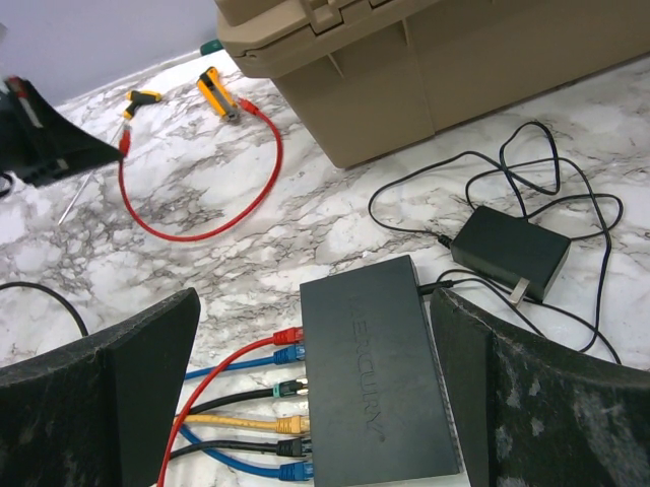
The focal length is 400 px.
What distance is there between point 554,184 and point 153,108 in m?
0.599

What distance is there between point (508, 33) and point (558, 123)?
0.100m

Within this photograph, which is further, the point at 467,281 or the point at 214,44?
the point at 214,44

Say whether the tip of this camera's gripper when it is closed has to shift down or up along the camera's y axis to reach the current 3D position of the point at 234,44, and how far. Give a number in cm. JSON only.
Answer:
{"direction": "up", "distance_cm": 15.6}

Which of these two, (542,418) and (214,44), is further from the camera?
(214,44)

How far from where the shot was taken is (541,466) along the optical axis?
72 millimetres

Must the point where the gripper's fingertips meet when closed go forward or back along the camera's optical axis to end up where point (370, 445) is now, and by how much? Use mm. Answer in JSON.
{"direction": "forward", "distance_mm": 124}

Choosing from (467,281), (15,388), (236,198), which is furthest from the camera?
(236,198)

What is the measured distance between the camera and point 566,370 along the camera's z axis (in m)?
0.070

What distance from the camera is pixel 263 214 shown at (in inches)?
17.46

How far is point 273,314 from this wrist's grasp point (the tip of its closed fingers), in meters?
0.241

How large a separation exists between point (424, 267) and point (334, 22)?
200 mm

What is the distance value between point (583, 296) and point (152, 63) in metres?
0.773

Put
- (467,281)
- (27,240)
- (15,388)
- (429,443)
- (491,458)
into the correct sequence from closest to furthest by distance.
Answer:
(15,388) → (491,458) → (429,443) → (467,281) → (27,240)

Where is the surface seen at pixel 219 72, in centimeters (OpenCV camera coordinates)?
(-16.8, -27.0, 61.4)

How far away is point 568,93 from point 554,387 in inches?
15.02

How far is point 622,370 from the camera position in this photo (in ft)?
0.233

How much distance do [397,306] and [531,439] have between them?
0.774 ft

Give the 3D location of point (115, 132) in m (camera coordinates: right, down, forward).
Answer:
(-0.359, -0.192, 0.665)

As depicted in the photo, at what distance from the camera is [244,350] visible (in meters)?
0.356

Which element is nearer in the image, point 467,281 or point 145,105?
point 467,281

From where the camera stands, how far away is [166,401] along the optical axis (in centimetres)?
11.9

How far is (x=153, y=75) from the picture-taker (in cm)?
70.5

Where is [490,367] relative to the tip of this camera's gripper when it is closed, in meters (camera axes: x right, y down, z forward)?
(0.044, 0.009, -0.056)

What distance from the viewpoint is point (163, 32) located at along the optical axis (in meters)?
0.667

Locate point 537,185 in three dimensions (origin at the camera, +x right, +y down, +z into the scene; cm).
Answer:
(17.7, -5.2, 33.4)

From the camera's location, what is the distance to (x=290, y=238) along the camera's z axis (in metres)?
0.413
